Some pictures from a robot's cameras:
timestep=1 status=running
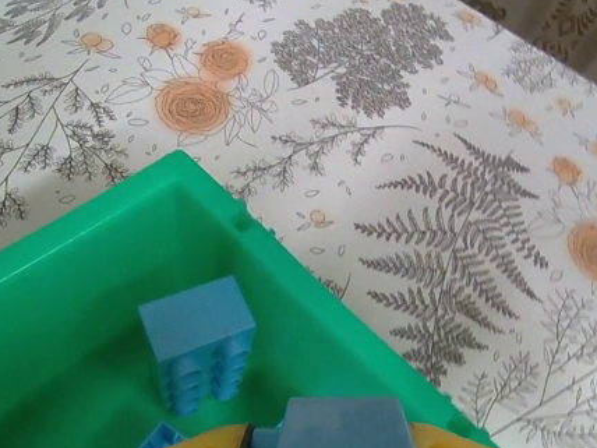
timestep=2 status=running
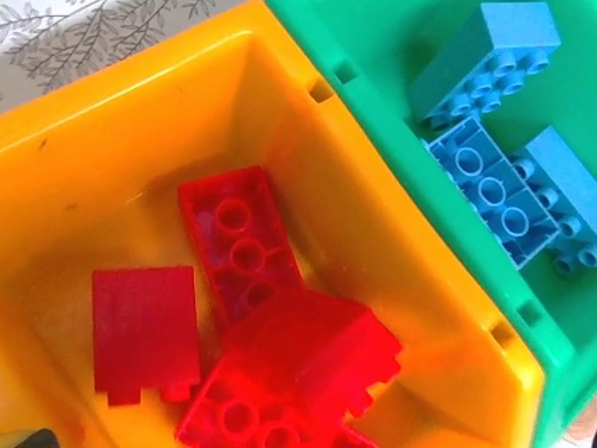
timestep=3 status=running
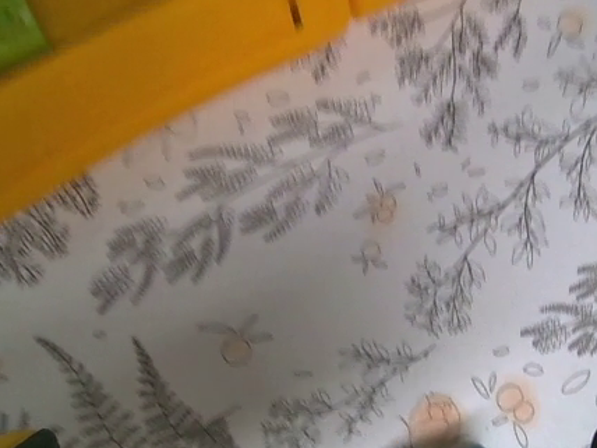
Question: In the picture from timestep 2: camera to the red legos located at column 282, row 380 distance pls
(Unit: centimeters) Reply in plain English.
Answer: By my estimate, the red legos located at column 282, row 380 is 17.5 centimetres from the camera.

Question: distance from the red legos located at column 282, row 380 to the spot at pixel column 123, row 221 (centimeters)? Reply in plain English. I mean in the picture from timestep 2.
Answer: The red legos located at column 282, row 380 and the spot at pixel column 123, row 221 are 8.9 centimetres apart.

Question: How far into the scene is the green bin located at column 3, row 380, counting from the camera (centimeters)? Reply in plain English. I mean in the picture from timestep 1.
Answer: The distance from the camera to the green bin located at column 3, row 380 is 18.1 centimetres.

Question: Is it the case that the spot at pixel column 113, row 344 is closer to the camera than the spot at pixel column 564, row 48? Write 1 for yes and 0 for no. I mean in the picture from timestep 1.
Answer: 1

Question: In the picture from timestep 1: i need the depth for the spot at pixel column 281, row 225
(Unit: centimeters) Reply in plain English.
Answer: The depth at the spot at pixel column 281, row 225 is 26.8 centimetres.

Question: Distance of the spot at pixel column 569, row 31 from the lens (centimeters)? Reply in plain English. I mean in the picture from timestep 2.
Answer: The distance from the camera to the spot at pixel column 569, row 31 is 21.2 centimetres.

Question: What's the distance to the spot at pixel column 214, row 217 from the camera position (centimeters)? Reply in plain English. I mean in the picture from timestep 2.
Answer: The spot at pixel column 214, row 217 is at a depth of 19.9 centimetres.

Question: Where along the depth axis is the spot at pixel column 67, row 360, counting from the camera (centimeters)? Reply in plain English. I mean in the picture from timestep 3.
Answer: The camera is separated from the spot at pixel column 67, row 360 by 16.1 centimetres.

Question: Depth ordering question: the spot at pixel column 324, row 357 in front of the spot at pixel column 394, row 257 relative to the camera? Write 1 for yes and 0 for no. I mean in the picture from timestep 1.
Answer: 1

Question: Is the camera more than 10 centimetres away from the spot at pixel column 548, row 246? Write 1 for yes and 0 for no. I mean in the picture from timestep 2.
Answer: 1

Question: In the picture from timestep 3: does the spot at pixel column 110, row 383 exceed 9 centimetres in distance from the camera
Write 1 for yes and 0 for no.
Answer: 1

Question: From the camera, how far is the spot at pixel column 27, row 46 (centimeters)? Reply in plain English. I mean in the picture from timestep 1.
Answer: The spot at pixel column 27, row 46 appears at a camera distance of 30.2 centimetres.

